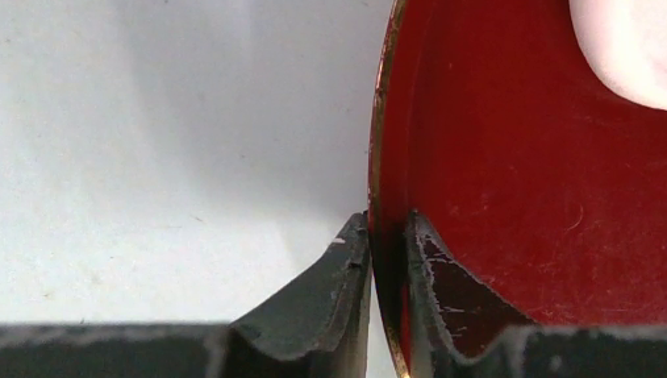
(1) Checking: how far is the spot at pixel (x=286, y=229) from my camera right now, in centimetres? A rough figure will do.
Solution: about 16 centimetres
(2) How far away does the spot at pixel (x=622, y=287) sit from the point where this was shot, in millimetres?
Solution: about 152 millimetres
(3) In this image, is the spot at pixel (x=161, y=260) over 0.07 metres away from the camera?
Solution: yes
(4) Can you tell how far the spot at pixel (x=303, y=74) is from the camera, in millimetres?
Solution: about 148 millimetres
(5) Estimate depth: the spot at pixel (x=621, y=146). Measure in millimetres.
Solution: about 142 millimetres
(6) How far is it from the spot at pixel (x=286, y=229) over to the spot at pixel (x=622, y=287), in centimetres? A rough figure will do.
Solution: about 9 centimetres
